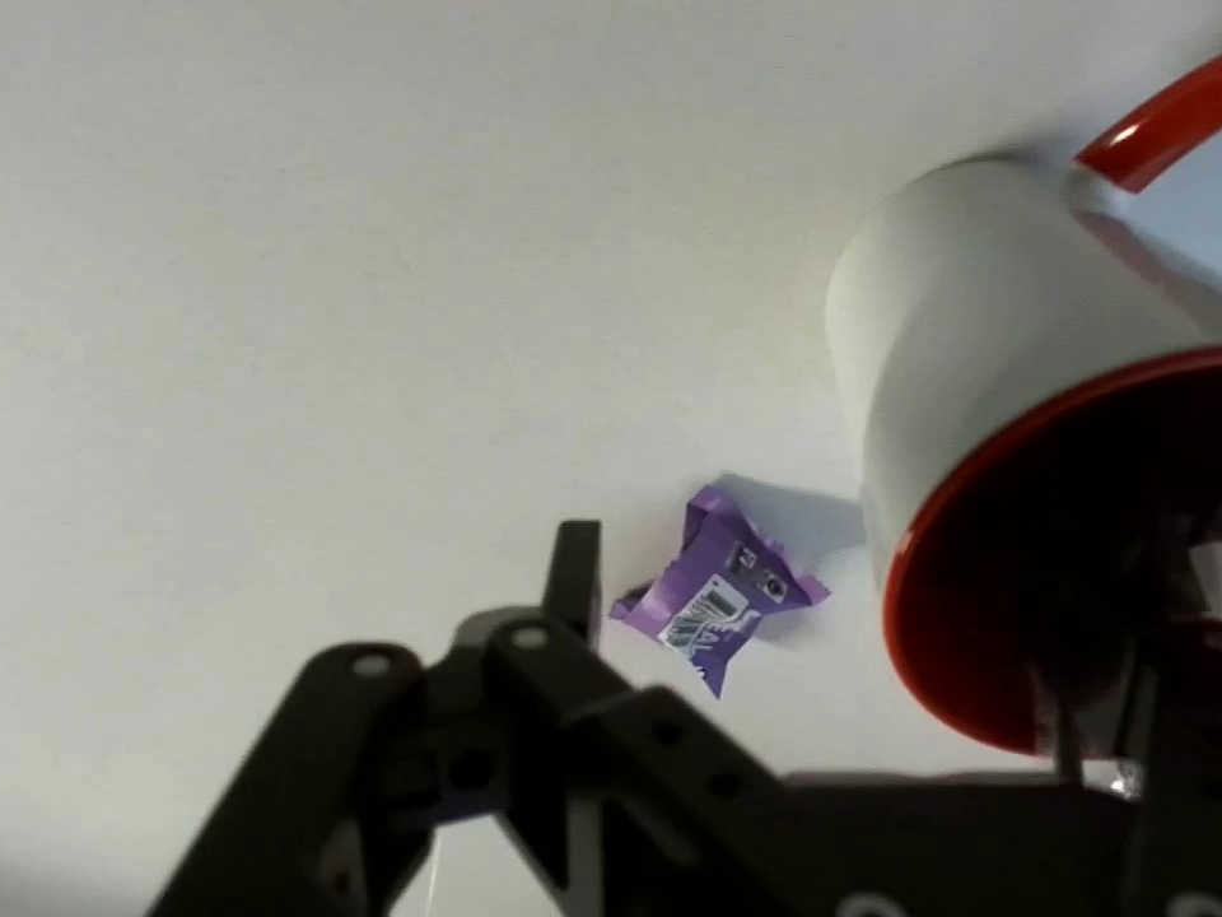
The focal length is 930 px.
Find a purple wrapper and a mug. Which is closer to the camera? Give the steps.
Purple wrapper: at (730, 581), depth ≈ 27.2 cm
Mug: at (1035, 339), depth ≈ 14.9 cm
Comparison: 14.9 < 27.2
Closer to the camera: mug
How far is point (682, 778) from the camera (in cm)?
8.7
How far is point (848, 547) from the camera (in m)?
0.292
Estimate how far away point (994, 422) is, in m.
0.142
